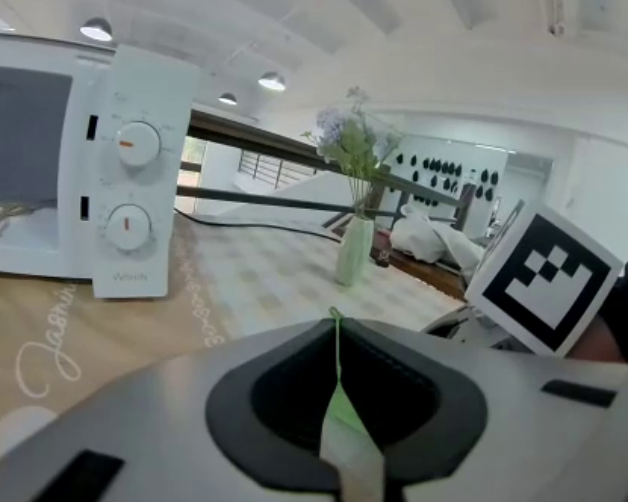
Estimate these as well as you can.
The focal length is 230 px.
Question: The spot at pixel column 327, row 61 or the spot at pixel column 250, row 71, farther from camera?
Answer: The spot at pixel column 250, row 71.

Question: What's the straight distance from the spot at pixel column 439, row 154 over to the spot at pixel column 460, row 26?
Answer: Around 2.60 m.

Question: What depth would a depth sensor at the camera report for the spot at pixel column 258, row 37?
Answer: Around 3.32 m.

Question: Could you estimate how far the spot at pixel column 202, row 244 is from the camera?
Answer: Around 0.42 m.

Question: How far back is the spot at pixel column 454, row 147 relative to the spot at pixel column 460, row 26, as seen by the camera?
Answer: Around 2.00 m.

